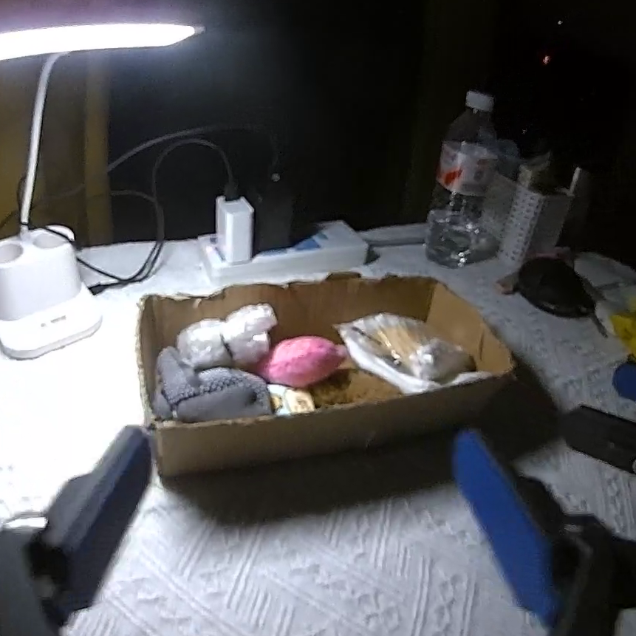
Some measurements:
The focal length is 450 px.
- If this photo were mirrored horizontally, would the lit white desk lamp appear to the left or right of the pink plush?
- Right
- Suppose a calibration error shifted a marker from the pink plush to the lit white desk lamp. In which direction is the shift, right or left?
- Left
